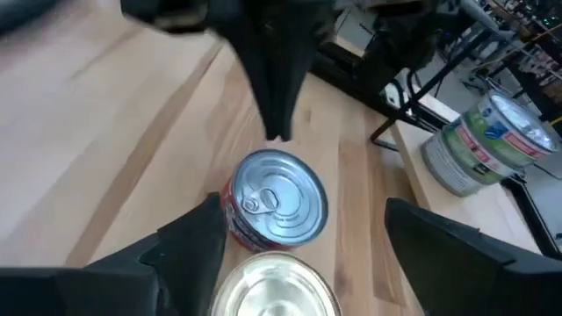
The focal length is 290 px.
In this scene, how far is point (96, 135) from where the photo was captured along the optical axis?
0.697 ft

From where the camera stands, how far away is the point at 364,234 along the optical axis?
29.1cm

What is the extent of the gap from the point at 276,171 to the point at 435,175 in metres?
0.210

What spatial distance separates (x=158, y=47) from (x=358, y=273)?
300 millimetres

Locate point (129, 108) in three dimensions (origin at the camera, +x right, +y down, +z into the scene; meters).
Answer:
(-0.131, -0.044, 0.239)

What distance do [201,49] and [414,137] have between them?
0.282m

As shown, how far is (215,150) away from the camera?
0.849 feet

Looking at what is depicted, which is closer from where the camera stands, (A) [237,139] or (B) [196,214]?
(B) [196,214]

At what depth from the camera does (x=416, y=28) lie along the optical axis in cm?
35.5

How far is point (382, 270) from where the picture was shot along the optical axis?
27.6cm

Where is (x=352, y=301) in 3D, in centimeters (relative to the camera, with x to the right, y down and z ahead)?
(5.8, 11.9, 24.1)

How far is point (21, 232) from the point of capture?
161 mm

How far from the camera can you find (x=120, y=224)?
188mm

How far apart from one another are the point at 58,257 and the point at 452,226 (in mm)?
199

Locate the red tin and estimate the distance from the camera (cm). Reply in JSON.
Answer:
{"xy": [277, 204], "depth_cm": 21.8}

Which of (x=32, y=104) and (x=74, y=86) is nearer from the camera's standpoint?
(x=32, y=104)

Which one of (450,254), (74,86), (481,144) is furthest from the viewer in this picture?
(481,144)

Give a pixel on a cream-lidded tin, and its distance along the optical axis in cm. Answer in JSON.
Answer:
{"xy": [273, 285], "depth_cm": 17.4}

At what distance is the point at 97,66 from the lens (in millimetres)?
246
